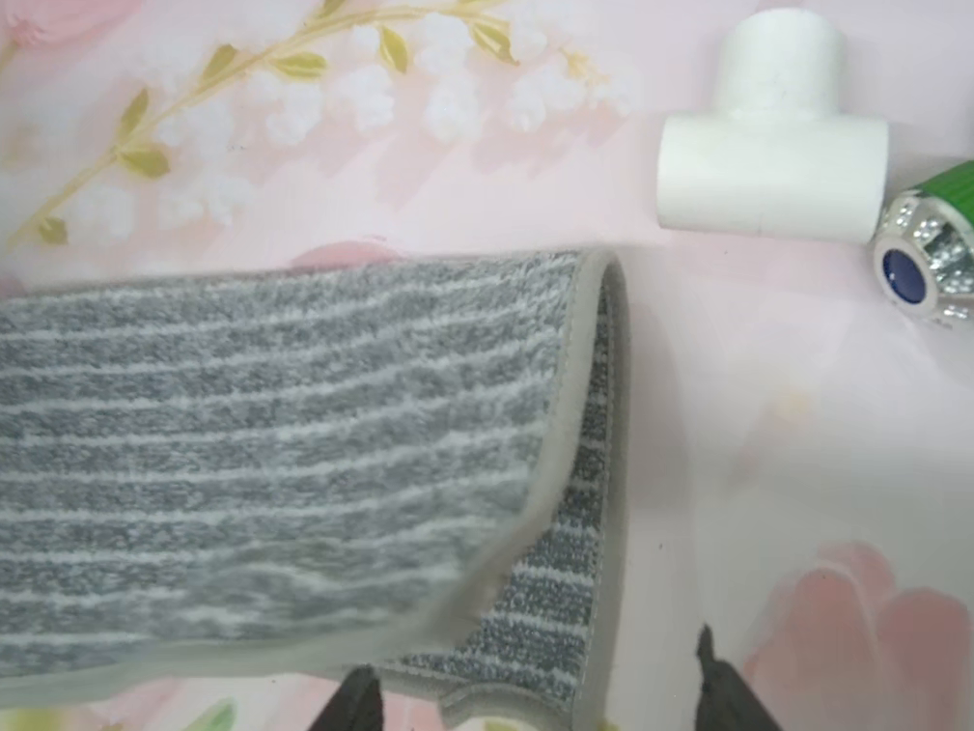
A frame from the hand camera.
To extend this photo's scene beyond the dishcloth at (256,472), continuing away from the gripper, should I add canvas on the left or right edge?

left

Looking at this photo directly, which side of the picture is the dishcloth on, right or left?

left

